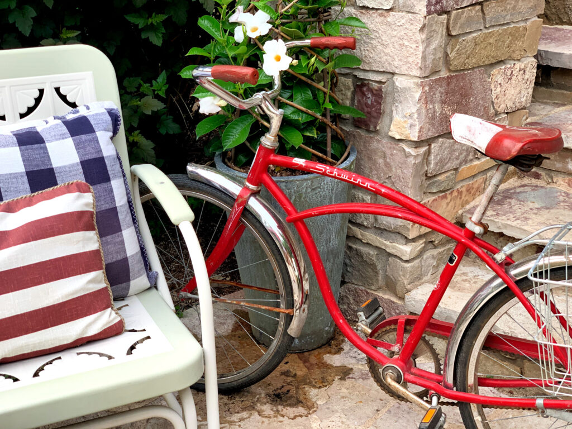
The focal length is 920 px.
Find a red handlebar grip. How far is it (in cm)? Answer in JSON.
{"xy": [235, 74], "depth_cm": 232.7}
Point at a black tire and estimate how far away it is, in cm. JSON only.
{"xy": [232, 322], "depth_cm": 318.8}
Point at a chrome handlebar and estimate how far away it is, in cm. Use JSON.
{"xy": [233, 98], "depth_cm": 240.2}
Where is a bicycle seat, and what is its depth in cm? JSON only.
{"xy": [504, 137], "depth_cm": 218.6}
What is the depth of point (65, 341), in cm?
219.1
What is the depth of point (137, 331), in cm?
228.0
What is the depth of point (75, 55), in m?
2.500
